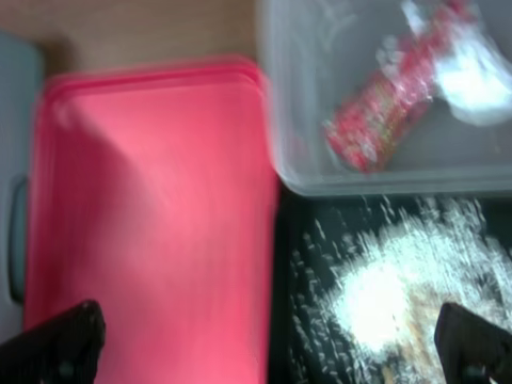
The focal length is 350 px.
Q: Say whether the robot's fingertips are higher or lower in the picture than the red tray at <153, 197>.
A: lower
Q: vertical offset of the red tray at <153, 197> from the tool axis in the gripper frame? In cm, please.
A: 8.6 down
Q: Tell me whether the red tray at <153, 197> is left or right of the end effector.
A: left
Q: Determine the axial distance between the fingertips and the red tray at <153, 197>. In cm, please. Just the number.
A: 25.4
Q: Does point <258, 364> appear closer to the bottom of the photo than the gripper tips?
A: yes
